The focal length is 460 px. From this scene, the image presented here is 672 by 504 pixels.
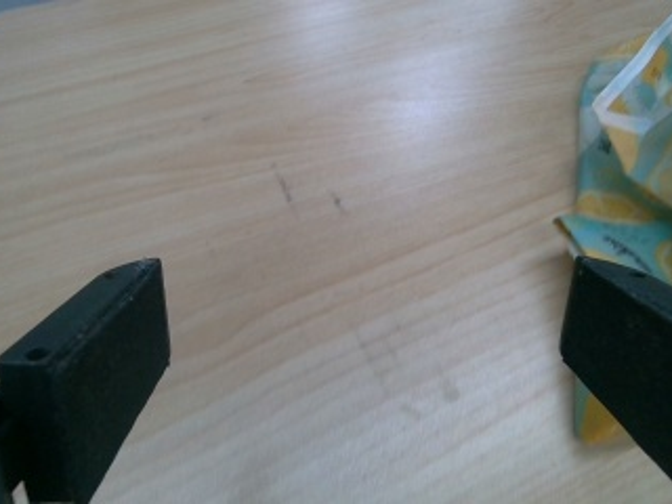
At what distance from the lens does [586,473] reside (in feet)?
0.485

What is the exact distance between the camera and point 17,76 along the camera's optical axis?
0.961 feet

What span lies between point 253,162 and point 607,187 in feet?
0.568

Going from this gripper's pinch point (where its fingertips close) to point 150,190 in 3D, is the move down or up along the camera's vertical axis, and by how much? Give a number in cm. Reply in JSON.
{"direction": "up", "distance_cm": 3.9}

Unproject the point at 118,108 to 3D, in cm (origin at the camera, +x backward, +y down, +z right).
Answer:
(-26.9, -8.7, -13.1)

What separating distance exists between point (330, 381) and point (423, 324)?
43 mm

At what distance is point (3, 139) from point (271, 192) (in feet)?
0.545

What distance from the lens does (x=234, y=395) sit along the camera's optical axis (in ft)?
0.532

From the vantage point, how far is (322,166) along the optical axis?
0.236 meters

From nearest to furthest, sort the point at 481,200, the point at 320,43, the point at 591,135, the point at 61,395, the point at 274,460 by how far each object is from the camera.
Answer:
the point at 61,395
the point at 274,460
the point at 481,200
the point at 591,135
the point at 320,43

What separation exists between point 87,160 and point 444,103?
0.667 feet

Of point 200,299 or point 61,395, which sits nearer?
point 61,395

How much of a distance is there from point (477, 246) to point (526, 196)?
0.042 meters

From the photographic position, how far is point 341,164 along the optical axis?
23.6cm

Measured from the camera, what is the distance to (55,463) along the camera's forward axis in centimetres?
6.1

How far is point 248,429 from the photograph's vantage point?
0.155 m

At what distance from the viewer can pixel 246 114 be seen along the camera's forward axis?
264 mm

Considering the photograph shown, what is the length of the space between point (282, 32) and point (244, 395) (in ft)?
0.863

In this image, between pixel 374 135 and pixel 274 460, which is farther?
pixel 374 135

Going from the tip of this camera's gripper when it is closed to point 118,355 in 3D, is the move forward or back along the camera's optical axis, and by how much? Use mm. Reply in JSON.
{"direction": "back", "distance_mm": 39}

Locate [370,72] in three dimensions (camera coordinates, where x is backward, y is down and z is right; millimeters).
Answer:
(-289, -114, 22)

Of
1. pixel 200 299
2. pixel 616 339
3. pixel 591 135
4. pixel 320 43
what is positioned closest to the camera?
pixel 616 339

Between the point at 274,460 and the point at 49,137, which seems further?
the point at 49,137

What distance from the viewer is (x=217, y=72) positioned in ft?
0.959

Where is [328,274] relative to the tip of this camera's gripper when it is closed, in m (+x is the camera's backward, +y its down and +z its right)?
(-0.081, 0.002, -0.008)

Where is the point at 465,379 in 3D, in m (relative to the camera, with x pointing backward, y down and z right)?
(-0.167, 0.046, 0.046)

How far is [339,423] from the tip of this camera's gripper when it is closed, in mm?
67
